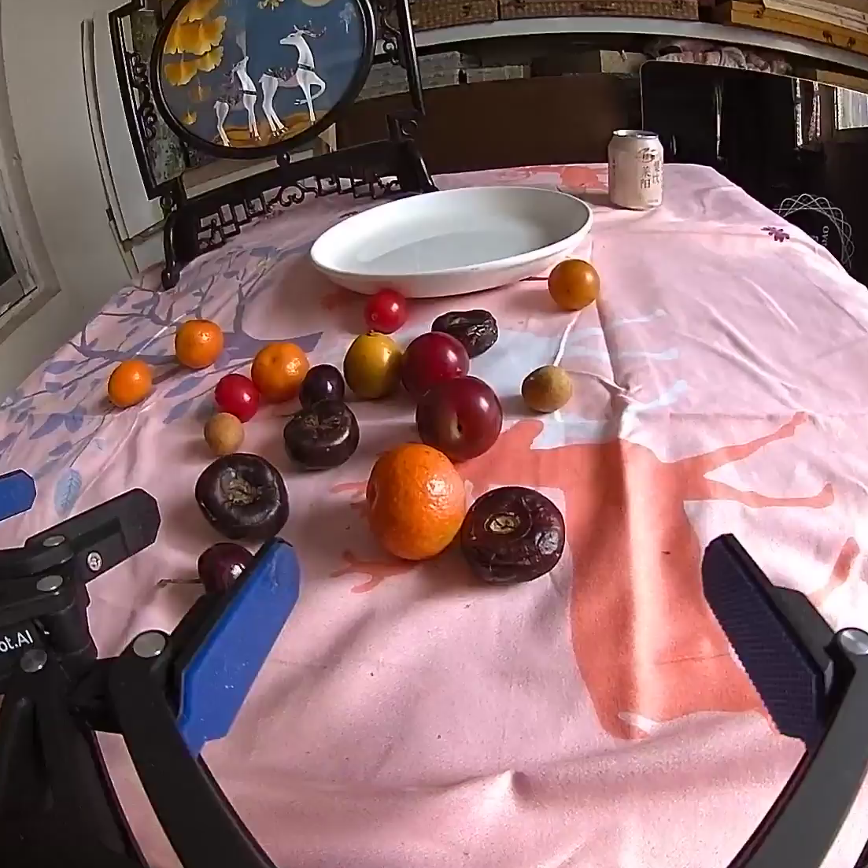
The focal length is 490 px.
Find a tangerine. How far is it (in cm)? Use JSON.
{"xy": [415, 499], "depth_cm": 17.0}
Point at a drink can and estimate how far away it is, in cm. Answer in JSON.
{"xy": [635, 169], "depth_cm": 48.8}
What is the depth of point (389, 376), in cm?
26.9
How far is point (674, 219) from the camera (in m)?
0.48
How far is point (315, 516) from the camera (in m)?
0.21
